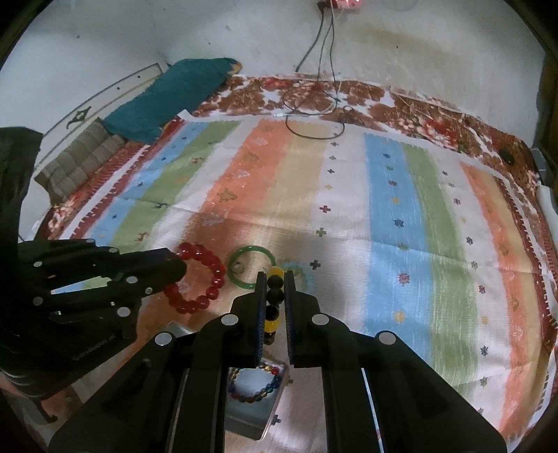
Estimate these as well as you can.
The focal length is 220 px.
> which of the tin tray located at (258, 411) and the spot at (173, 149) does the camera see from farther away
The spot at (173, 149)
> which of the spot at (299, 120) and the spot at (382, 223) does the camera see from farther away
The spot at (299, 120)
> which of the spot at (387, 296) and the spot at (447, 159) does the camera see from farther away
The spot at (447, 159)
